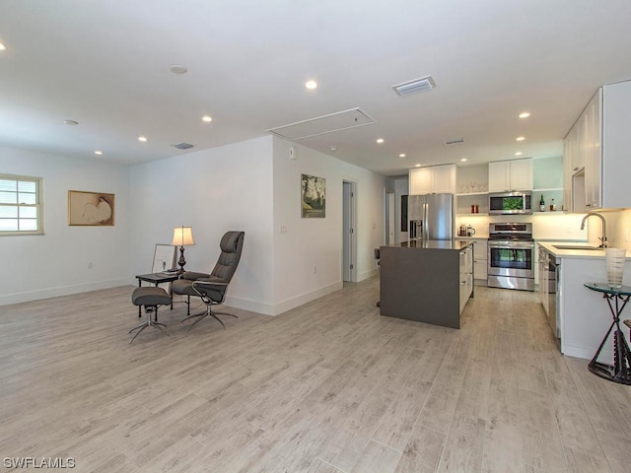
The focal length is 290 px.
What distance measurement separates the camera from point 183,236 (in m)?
4.43

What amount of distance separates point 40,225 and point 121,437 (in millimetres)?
5398

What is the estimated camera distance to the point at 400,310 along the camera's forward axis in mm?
3992

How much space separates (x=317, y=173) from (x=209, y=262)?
2417 millimetres

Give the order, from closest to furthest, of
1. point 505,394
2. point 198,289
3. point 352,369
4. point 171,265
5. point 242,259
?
point 505,394 → point 352,369 → point 198,289 → point 242,259 → point 171,265

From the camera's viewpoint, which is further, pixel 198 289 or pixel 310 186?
pixel 310 186

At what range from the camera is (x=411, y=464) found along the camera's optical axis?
1591mm

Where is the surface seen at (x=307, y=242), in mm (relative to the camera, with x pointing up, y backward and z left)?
(-108, -4918, 141)

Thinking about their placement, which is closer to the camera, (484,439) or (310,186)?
(484,439)

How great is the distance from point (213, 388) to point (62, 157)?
19.0ft

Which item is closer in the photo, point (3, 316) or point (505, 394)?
point (505, 394)

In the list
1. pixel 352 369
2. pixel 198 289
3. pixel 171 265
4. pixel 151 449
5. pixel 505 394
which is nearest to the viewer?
pixel 151 449

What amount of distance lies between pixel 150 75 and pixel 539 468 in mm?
3795

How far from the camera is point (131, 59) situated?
7.41 feet

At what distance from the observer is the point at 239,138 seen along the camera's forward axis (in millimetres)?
4348

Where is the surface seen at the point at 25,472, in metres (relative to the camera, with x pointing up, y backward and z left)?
(-1.25, -1.55, 1.54)

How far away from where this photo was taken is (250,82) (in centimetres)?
262

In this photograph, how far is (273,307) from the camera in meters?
4.23

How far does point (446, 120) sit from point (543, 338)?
2.75 m

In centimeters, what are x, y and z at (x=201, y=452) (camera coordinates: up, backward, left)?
(-124, -167, 65)

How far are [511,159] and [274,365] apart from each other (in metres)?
5.88

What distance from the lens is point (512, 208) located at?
19.2ft

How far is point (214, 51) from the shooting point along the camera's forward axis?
7.08 ft
